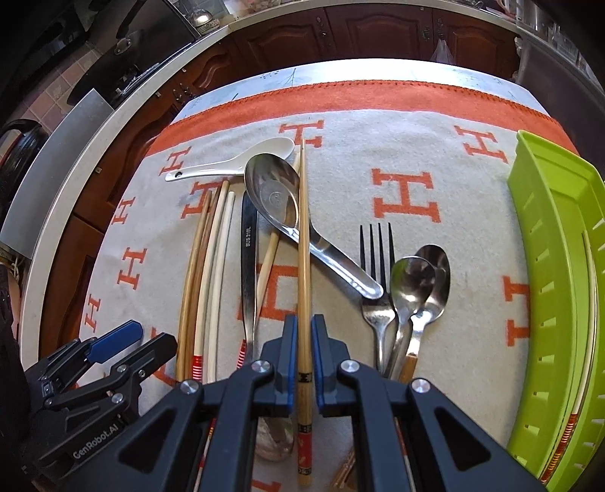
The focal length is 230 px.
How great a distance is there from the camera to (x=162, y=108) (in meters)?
0.379

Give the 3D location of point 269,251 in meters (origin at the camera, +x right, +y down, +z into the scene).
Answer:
(-0.023, -0.006, 0.152)

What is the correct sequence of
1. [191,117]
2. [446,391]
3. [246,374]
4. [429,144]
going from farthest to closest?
[191,117], [429,144], [446,391], [246,374]

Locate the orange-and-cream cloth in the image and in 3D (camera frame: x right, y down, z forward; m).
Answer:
[416,125], at (0.103, -0.123, 0.166)

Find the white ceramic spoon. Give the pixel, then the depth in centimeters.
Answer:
(235,165), 19.0 centimeters

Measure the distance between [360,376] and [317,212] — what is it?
11.3 cm

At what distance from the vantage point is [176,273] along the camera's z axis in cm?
17.4

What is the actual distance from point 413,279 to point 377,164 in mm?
96

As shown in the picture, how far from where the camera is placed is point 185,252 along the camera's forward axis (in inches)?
7.08

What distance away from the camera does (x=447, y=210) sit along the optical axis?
13.2 cm

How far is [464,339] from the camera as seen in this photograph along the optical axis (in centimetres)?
10.2

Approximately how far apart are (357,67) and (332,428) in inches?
15.79

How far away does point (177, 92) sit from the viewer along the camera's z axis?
40.5 centimetres

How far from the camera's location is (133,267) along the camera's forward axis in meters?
0.197

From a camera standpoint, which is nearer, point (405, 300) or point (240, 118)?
point (405, 300)

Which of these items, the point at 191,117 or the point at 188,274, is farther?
the point at 191,117

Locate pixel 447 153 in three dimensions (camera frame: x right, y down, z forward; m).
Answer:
(0.118, -0.088, 0.147)

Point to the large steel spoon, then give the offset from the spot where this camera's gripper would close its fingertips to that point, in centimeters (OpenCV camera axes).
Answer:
(295,216), offset (-0.6, -6.6, 2.2)

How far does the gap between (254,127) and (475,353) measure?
0.281 metres

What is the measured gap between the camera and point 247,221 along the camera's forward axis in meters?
0.167
